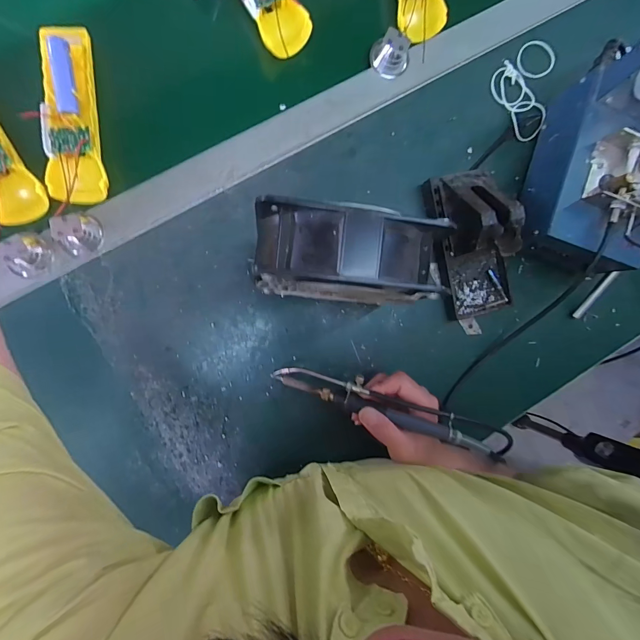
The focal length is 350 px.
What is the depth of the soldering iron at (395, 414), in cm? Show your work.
Edge pixels: (279, 368), (507, 452)
Physical span across the line of sight: about 23.2 cm
Span in pixels = sqrt((507 - 279)^2 + (452 - 368)^2) = 243 px
Depth = focal length * physical span / span in pixels = 350 * 23.2 / 243 = 33.4 cm
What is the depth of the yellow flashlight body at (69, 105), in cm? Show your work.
Edge pixels: (66, 26), (77, 205)
Physical span across the line of sight: about 17.0 cm
Span in pixels = sqrt((77 - 66)^2 + (205 - 26)^2) = 179 px
Depth = focal length * physical span / span in pixels = 350 * 17.0 / 179 = 33.2 cm
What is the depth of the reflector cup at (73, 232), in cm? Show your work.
Edge pixels: (50, 234), (103, 234)
Physical span across the line of sight: about 5.1 cm
Span in pixels = 103 - 50 = 53 px
Depth = focal length * physical span / span in pixels = 350 * 5.1 / 53 = 33.7 cm
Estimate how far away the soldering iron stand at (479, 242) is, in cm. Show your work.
Edge pixels: (444, 175), (480, 333)
Physical span across the line of sight: about 17.3 cm
Span in pixels = sqrt((480 - 444)^2 + (333 - 175)^2) = 162 px
Depth = focal length * physical span / span in pixels = 350 * 17.3 / 162 = 37.4 cm
